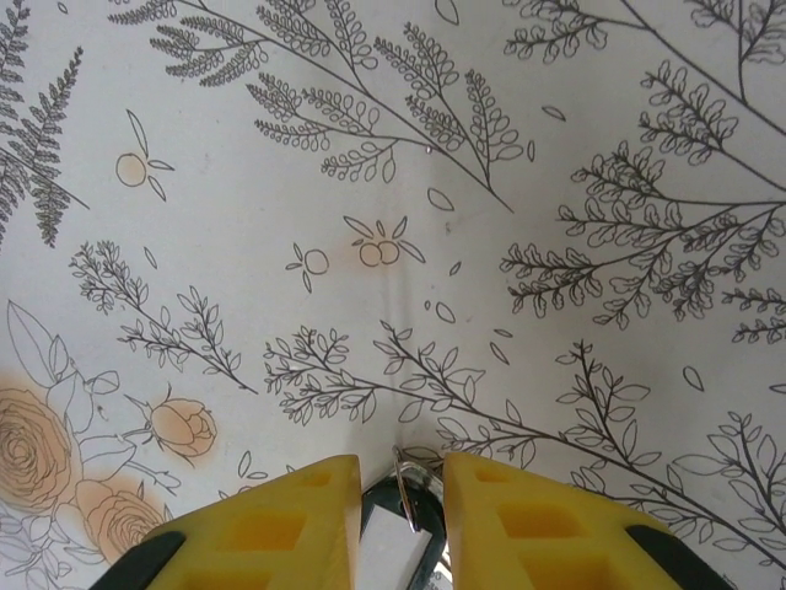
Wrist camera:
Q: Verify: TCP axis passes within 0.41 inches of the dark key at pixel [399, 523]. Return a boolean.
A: false
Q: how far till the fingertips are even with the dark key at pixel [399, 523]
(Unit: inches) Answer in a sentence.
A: The fingertips would draw even with the dark key at pixel [399, 523] after a forward move of 0.4 inches.
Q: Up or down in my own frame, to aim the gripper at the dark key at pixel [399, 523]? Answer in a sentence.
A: To aim directly at the dark key at pixel [399, 523], the end effector must shift, in its own frame, down.
